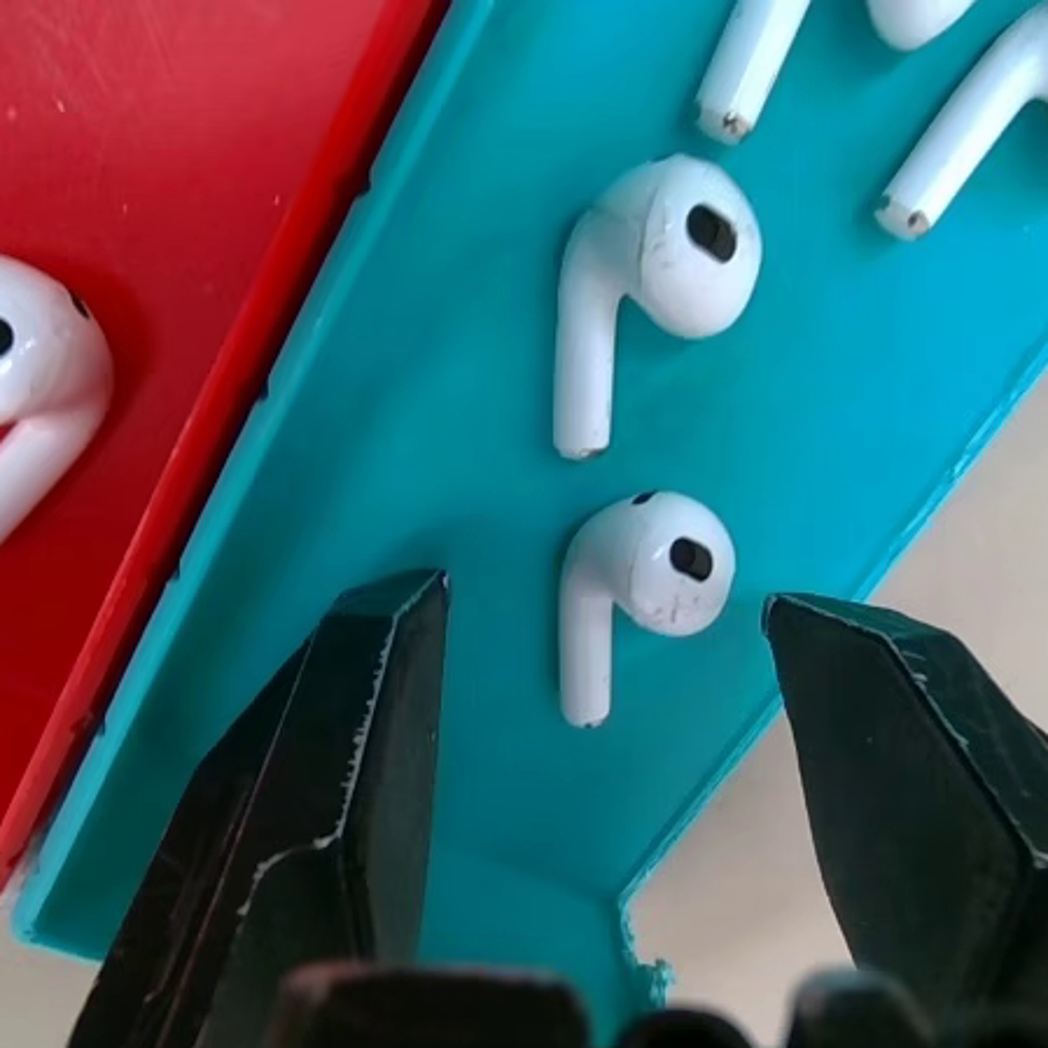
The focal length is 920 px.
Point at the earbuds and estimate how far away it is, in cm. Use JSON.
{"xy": [633, 580], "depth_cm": 9.6}
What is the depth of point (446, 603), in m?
0.10
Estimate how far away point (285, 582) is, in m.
0.10
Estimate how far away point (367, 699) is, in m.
0.07
